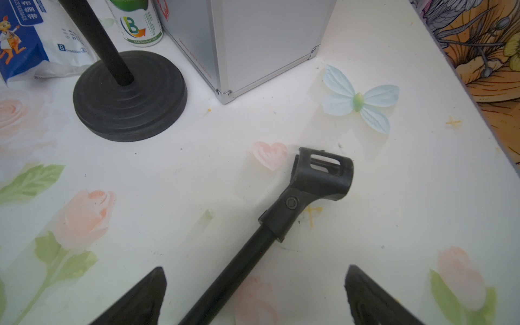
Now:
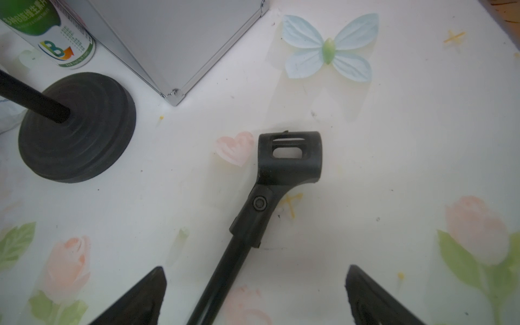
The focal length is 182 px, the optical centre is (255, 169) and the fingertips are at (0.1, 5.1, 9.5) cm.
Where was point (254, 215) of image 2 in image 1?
[285, 211]
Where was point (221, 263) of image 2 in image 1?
[245, 248]
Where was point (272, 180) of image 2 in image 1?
[304, 187]
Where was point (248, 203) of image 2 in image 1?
[280, 200]
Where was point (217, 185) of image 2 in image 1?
[249, 180]
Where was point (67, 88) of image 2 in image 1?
[135, 59]
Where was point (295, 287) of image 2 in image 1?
[304, 289]
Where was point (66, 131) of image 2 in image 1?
[126, 94]
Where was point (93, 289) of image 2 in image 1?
[108, 244]
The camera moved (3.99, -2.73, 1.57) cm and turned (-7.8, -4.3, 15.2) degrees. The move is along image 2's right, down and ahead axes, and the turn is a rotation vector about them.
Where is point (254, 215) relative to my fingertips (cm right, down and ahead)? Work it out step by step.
Same point in image 1: (285, 211)
Lens distortion: small
Corrected for the turn = (285, 211) rotated by (7.8, 4.3, -15.2) degrees = (305, 175)
Disparity in x = 305 - 254 = 51 px
Pixels from centre = 305 - 255 = 50 px
Depth = (focal length · move right - pixels from centre · move ahead) / disparity = (182 · 3.99 - 50 · 1.57) / 51 = (726.18 - 78.5) / 51 = 647.68 / 51 = 12.7 cm
Right of the camera ≈ 0.0 cm
Down from the camera ≈ 2.9 cm
Offset = (right, down, depth) - fingertips = (0.0, 2.9, 12.7) - (0.1, 5.1, 9.5) = (-0.1, -2.2, 3.2) cm
Would closing now pinch that exact spot? no
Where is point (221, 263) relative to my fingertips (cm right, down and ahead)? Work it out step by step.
Same point in image 1: (245, 248)
Lens distortion: small
Corrected for the turn = (245, 248) rotated by (7.8, 4.3, -15.2) degrees = (276, 219)
Disparity in x = 276 - 221 = 55 px
Pixels from centre = 276 - 255 = 21 px
Depth = (focal length · move right - pixels from centre · move ahead) / disparity = (182 · 3.99 - 21 · 1.57) / 55 = (726.18 - 32.97) / 55 = 693.21 / 55 = 12.6 cm
Right of the camera ≈ -2.3 cm
Down from the camera ≈ 6.0 cm
Offset = (right, down, depth) - fingertips = (-2.3, 6.0, 12.6) - (0.1, 5.1, 9.5) = (-2.4, 0.9, 3.1) cm
Would closing now pinch that exact spot? no
